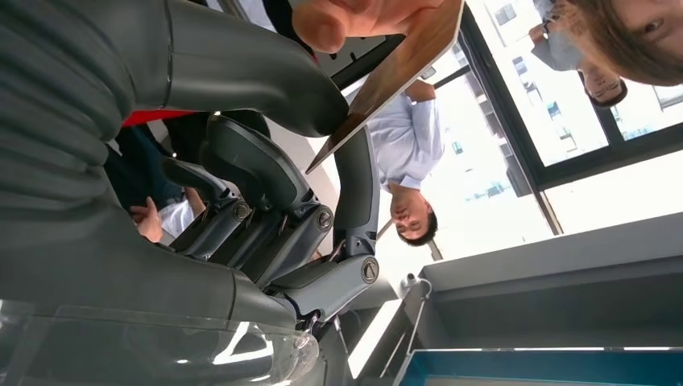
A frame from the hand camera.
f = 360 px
The distance from the camera to pixel 337,61 is 4.2ft.
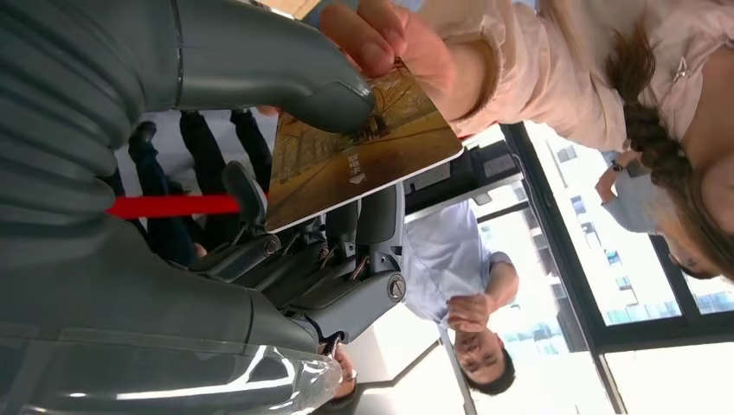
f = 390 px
The distance from the camera to pixel 416,207 is 4.0ft.
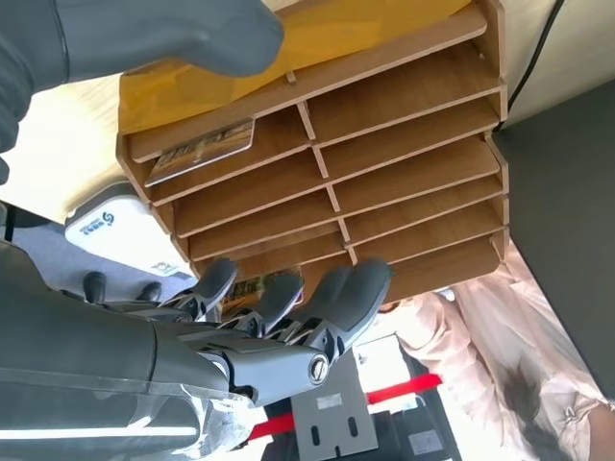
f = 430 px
The distance from the camera to pixel 406,235 is 1.2ft.
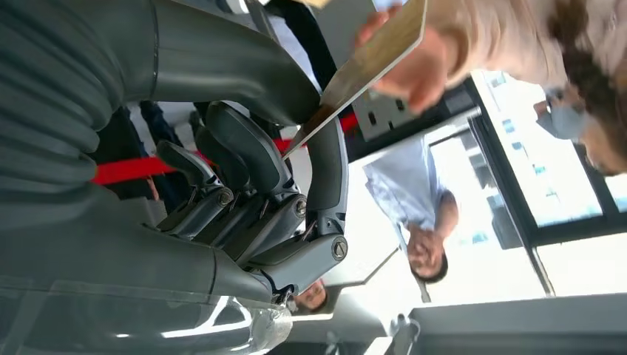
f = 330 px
The distance from the camera to pixel 426,121 is 4.2ft.
